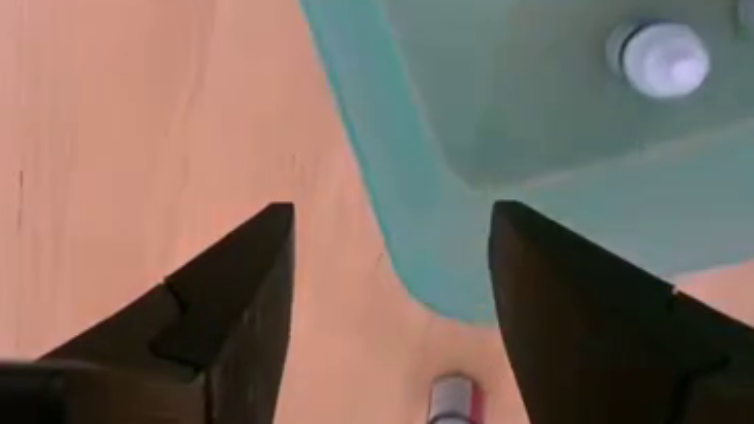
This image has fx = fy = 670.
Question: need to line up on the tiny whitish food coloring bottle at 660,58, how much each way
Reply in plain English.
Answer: 2.8 inches to the right and 0.6 inches up should do it.

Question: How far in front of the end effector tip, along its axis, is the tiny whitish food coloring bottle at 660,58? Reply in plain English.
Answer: Looks like 2.3 inches.

